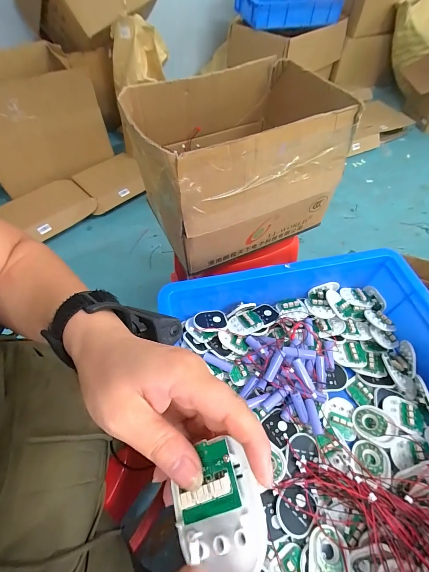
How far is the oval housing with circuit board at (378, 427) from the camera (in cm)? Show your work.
Opposite edges: (352, 413), (396, 436)
Real span ≈ 7.3 cm
Apparent span = √((396 − 352)² + (436 − 413)²) = 50 px
Focal length ≈ 280 px
Depth = focal length × real span / apparent span = 280 × 7.3 / 50 = 40.9 cm
